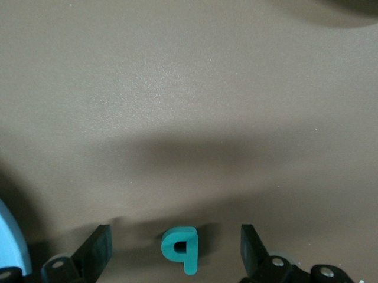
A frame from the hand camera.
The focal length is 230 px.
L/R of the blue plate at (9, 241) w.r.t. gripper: Left
